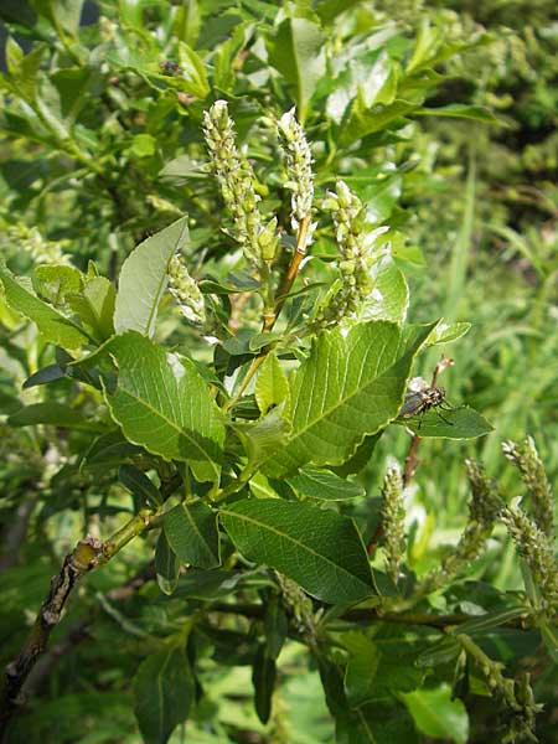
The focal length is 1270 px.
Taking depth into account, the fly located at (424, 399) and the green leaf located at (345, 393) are 24 millimeters apart.
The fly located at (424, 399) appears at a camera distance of 242 millimeters.
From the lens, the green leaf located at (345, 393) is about 225 millimeters away.
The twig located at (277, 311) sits 243 millimeters from the camera.
